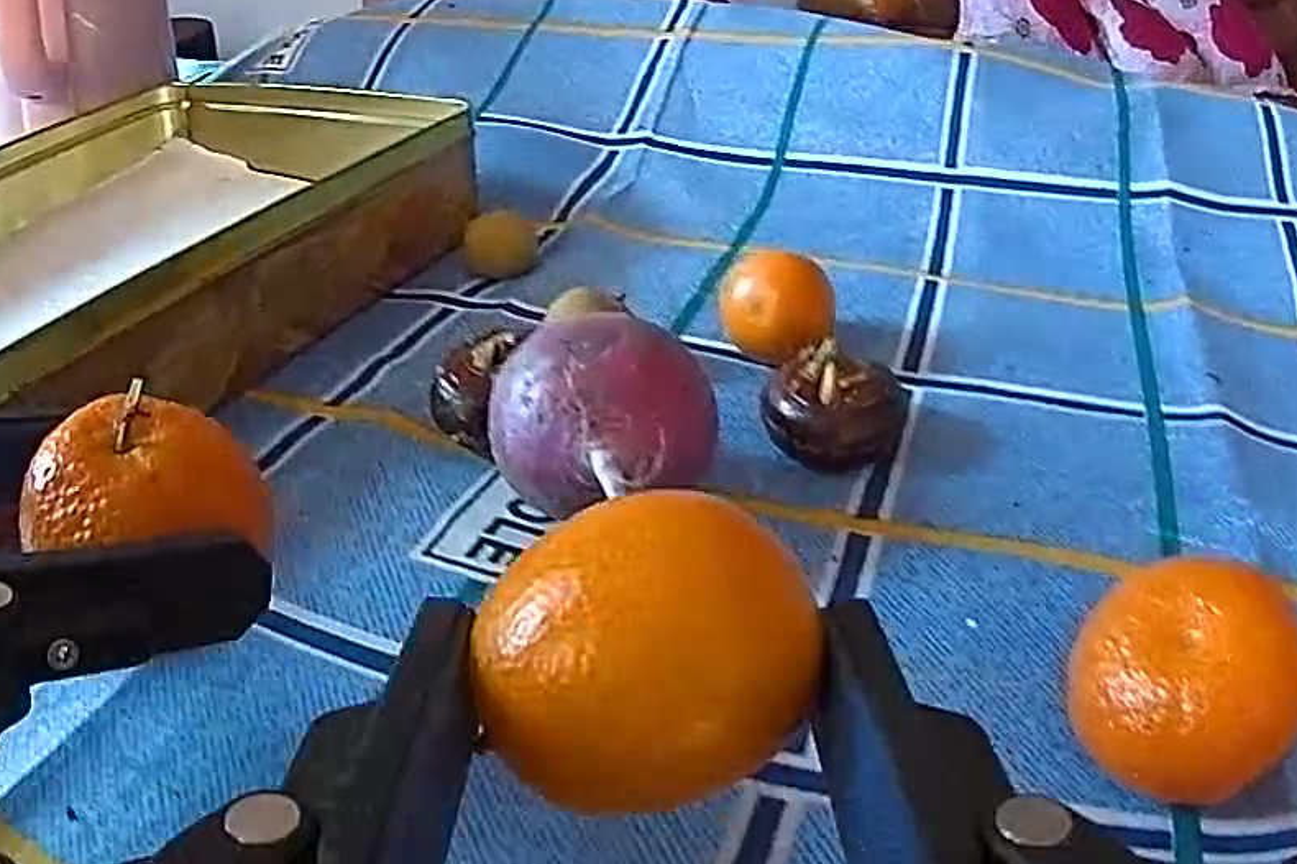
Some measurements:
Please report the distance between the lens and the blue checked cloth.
About 36.6 cm

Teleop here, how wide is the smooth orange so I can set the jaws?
About 3.8 cm

